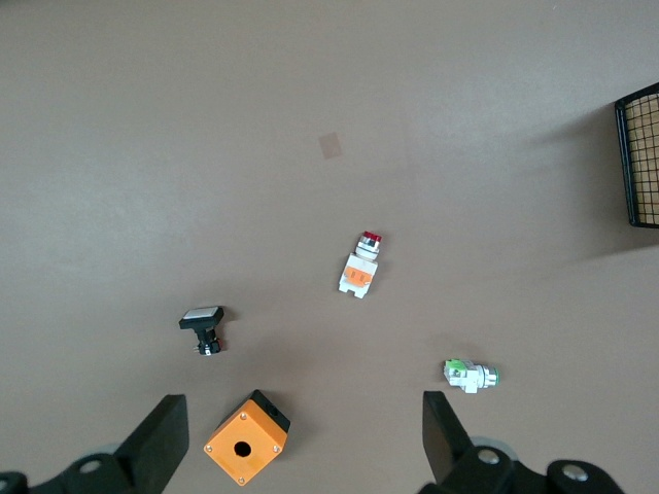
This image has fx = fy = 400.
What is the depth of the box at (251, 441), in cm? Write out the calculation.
Physical size: about 7.6 cm
Edges: (228, 418), (271, 460)
Size in the image = sqrt((271 - 228)^2 + (460 - 418)^2) = 60 px
Depth = focal length * physical size / size in the image = 400 * 7.6 / 60 = 50.7 cm
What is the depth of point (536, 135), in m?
0.49
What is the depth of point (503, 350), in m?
0.52
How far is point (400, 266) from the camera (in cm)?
51.9
